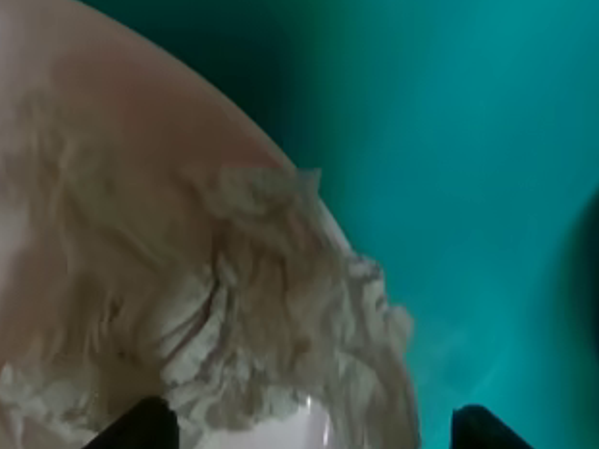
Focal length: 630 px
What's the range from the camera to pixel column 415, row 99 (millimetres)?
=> 120 millimetres
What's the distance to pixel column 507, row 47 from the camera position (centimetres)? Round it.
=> 12 centimetres
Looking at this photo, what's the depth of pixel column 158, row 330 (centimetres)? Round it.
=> 11 centimetres
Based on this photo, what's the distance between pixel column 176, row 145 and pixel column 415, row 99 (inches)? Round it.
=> 2 inches
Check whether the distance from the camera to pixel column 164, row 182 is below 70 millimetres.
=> no
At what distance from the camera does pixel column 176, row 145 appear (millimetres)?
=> 106 millimetres
